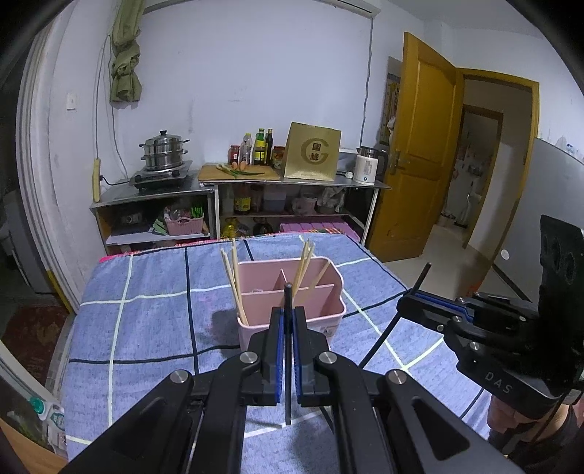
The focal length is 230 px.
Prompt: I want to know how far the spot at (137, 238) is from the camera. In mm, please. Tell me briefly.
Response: Estimated at 1097 mm.

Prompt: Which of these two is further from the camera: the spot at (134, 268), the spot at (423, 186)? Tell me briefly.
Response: Looks like the spot at (423, 186).

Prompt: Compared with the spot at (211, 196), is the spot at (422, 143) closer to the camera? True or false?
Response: False

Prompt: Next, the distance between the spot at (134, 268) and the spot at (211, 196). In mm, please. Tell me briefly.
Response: About 716 mm, straight-line.

